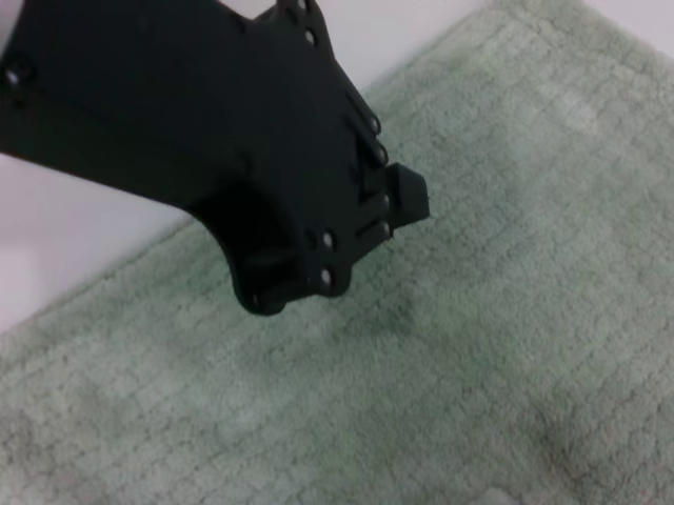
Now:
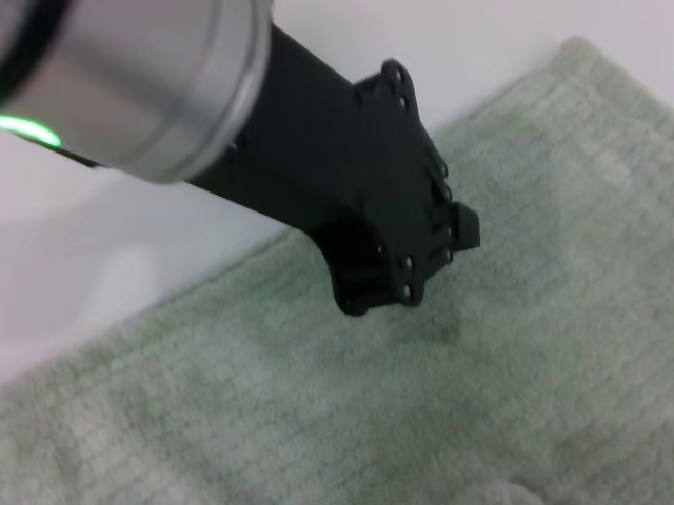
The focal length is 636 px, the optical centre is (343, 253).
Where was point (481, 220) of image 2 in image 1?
[429, 182]
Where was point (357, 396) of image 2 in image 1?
[290, 402]
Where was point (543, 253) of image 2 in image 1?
[503, 214]
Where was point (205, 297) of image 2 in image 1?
[100, 297]
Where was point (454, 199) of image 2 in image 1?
[392, 160]
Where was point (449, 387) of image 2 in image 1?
[401, 382]
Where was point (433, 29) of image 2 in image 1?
out of view
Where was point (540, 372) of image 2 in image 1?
[508, 355]
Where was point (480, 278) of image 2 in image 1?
[431, 249]
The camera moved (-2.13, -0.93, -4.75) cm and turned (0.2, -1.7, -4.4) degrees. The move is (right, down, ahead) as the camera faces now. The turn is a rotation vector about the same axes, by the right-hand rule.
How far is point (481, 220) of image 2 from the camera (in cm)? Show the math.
Same point in image 1: (429, 182)
Lens distortion: small
Without the rotation = (429, 182) rotated by (-0.2, 1.7, 4.4) degrees = (453, 191)
Shift in y = 191 - 220 = -29 px
Pixels from centre = 191 - 253 = -62 px
Depth = (focal length × move down - pixels from centre × move ahead) / shift = (636 × (-0.93) - (-62) × (-4.75)) / (-29) = (-591.48 - 294.5) / (-29) = -885.98 / (-29) = 30.6 cm
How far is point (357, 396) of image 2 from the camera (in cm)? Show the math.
Same point in image 1: (290, 402)
Lens distortion: small
Without the rotation = (290, 402) rotated by (-0.2, 1.7, 4.4) degrees = (298, 400)
Shift in x = 298 - 357 = -59 px
Pixels from centre = 298 - 343 = -45 px
Depth = (focal length × move right - pixels from centre × move ahead) / shift = (636 × (-2.13) - (-45) × (-4.75)) / (-59) = (-1354.68 - 213.75) / (-59) = -1568.43 / (-59) = 26.6 cm
